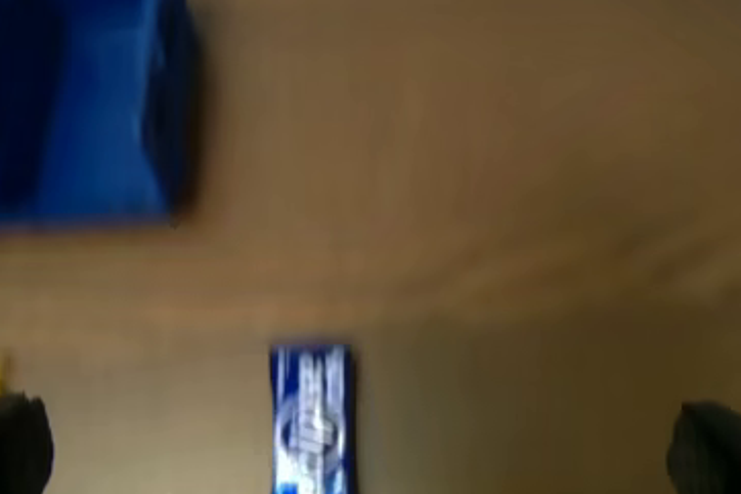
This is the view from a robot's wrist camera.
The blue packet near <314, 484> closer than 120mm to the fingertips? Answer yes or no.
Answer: No.
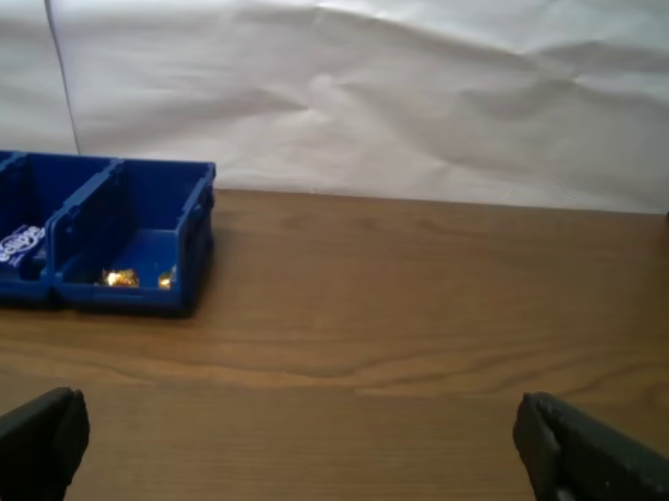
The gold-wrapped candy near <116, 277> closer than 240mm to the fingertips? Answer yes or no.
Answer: No.
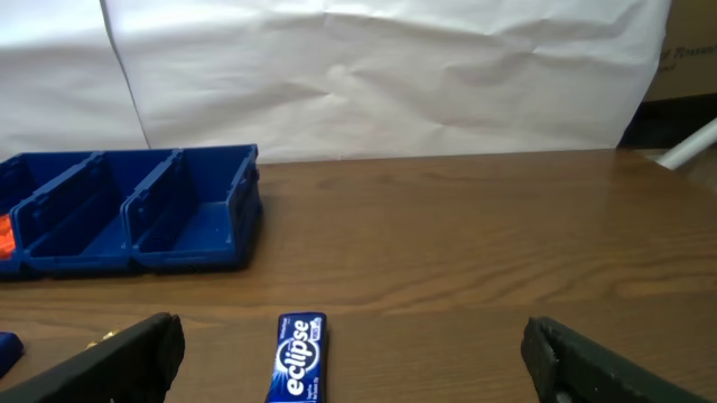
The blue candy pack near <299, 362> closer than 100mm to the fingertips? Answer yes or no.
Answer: No.
